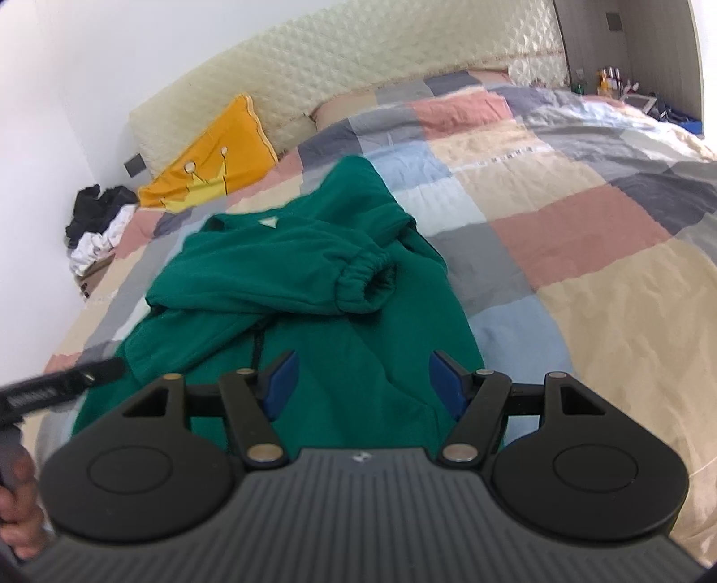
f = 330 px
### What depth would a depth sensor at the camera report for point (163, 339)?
15.8 inches.

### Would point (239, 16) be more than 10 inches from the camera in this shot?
Yes.

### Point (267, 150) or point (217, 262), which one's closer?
Point (217, 262).

